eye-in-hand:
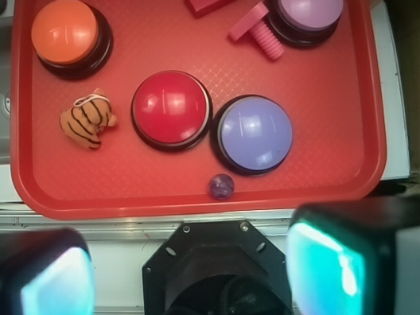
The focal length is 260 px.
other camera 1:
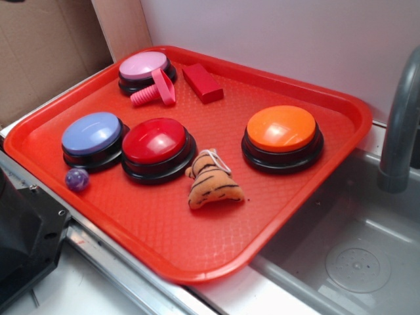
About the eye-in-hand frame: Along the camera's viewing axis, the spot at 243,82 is 298 millimetres out.
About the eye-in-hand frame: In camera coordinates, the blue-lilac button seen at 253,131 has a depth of 263 millimetres.
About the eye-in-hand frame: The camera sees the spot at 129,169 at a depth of 283 millimetres.
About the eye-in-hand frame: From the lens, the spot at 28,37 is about 273 millimetres away.
